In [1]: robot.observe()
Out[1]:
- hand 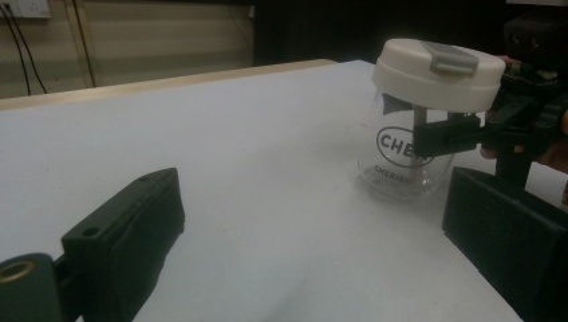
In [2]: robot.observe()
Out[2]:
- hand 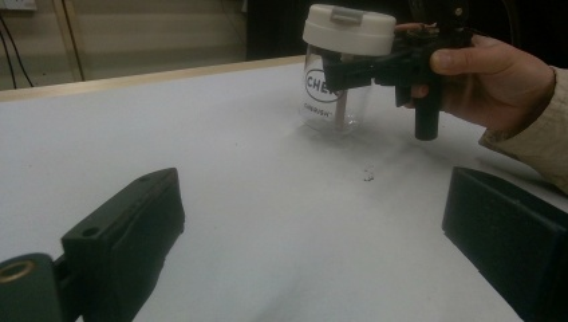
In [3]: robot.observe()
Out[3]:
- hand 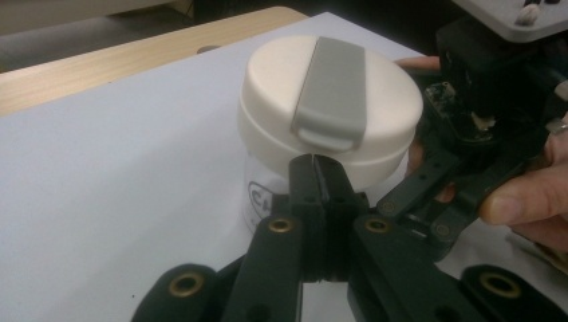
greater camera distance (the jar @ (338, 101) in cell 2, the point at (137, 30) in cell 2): the point at (137, 30) in cell 2
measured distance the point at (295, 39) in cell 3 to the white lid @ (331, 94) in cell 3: 5.0 centimeters
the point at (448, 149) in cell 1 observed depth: 18.9 centimeters
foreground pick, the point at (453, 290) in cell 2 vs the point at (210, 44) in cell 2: the point at (453, 290) in cell 2
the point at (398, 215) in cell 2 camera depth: 23.0 centimeters
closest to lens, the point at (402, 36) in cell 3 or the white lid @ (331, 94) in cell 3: the white lid @ (331, 94) in cell 3
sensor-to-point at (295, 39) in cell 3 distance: 14.5 centimeters
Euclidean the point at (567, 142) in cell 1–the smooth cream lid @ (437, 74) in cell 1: 14.1 centimeters
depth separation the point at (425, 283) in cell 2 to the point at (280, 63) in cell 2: 45.4 centimeters
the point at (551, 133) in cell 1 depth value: 17.7 centimeters
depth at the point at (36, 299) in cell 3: 15.2 centimeters
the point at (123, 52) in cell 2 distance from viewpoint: 138.3 centimeters
